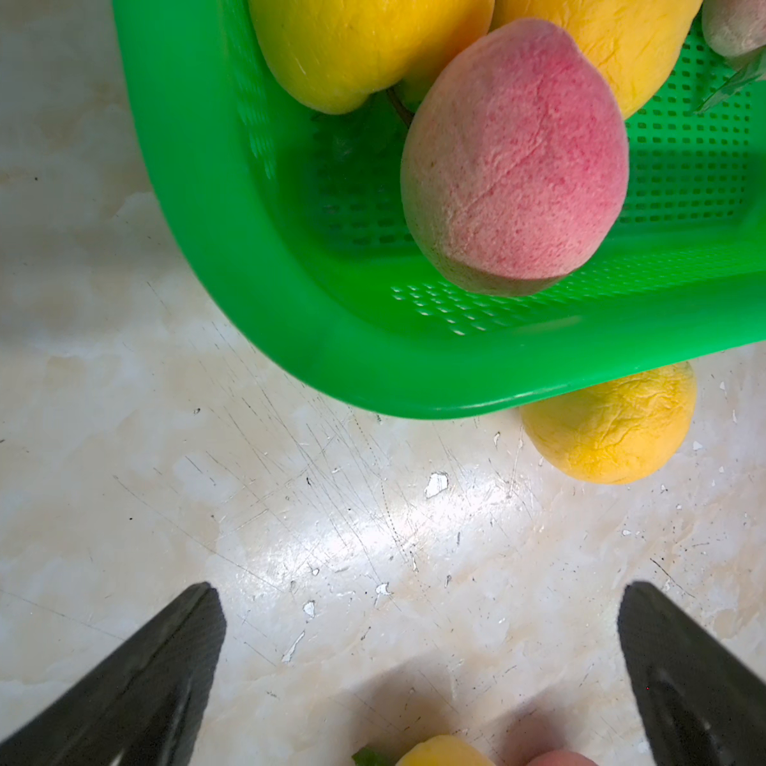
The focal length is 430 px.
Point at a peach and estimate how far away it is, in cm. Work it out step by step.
Position in the image: (514, 155)
Edge pixels: (445, 68), (583, 263)
Size in the image = sqrt((583 - 445)^2 + (263 - 68)^2) = 239 px
True size ≈ 6.6 cm
Depth = focal length * true size / size in the image = 430 * 6.6 / 239 = 11.9 cm
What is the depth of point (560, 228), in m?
0.12
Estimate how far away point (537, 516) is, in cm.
24.6
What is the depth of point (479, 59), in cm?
11.3
